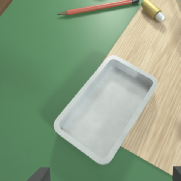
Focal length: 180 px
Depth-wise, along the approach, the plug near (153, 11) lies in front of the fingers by 195 millimetres.
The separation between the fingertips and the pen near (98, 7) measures 258 millimetres.
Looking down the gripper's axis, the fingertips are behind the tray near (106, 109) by 113 millimetres.
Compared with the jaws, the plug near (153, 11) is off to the right.
